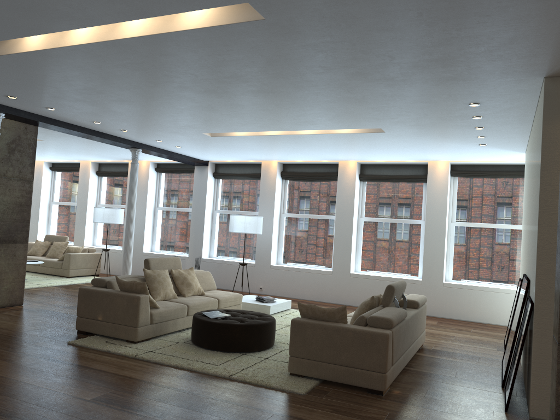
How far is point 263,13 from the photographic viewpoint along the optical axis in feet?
11.2

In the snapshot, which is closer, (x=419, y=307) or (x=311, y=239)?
(x=419, y=307)

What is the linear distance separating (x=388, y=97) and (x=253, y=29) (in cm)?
208

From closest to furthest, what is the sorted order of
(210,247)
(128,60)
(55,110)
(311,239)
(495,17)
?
(495,17), (128,60), (55,110), (311,239), (210,247)

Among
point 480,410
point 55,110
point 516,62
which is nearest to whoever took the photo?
point 516,62

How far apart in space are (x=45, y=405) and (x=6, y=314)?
12.8ft

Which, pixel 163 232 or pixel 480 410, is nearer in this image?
pixel 480 410

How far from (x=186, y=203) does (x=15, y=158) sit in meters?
5.14

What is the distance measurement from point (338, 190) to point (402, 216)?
1.43 m

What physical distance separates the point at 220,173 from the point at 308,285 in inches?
140

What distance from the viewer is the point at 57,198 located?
46.9 ft

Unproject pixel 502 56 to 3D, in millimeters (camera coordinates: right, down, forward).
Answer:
(1795, -1236, 3906)

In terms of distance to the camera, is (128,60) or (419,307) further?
(419,307)

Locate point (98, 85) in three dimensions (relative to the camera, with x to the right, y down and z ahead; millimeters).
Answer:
(-2067, -1425, 5531)

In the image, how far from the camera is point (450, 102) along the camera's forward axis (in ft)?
17.4

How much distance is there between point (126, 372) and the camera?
474 centimetres

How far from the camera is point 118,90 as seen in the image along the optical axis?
5.71 metres

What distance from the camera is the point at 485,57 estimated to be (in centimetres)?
395

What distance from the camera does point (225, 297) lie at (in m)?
7.58

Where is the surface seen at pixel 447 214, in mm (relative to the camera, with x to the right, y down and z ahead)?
(3229, 79, 9373)

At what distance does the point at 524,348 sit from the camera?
5565mm

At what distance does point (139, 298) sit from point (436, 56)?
13.6 ft

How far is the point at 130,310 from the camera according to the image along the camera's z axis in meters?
5.81
